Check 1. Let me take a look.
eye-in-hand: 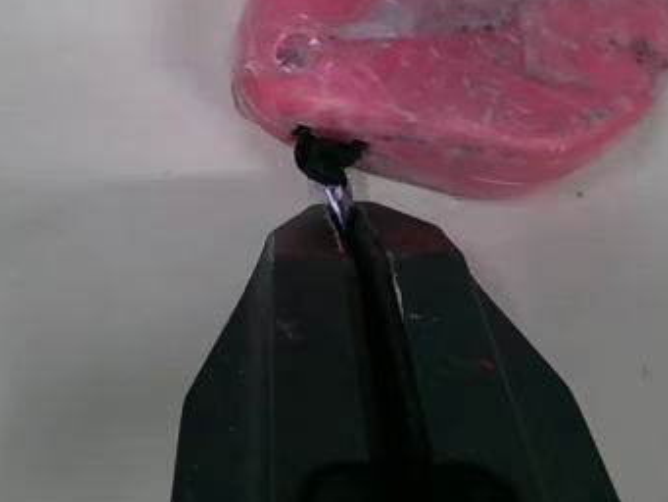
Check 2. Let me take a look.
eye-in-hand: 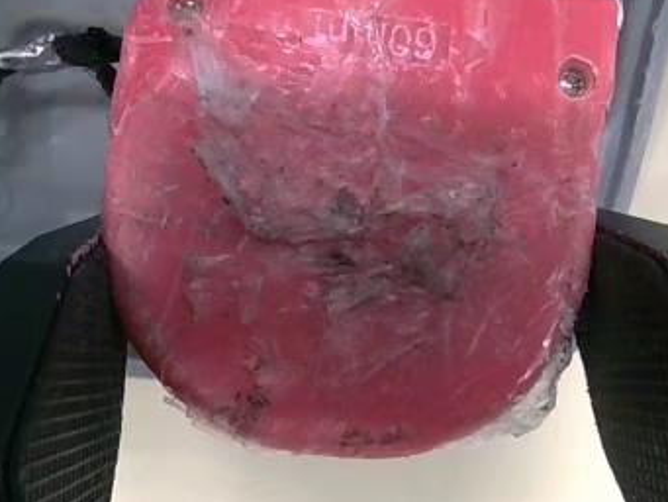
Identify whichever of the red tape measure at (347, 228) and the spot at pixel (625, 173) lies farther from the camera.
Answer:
spot at pixel (625, 173)
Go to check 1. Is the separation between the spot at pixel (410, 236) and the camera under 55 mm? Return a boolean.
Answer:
False
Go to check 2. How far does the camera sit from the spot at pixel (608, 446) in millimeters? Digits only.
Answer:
95
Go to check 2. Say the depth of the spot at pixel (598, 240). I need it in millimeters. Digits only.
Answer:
93
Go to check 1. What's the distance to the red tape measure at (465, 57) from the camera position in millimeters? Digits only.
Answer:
92
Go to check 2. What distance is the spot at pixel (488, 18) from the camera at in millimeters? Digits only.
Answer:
85
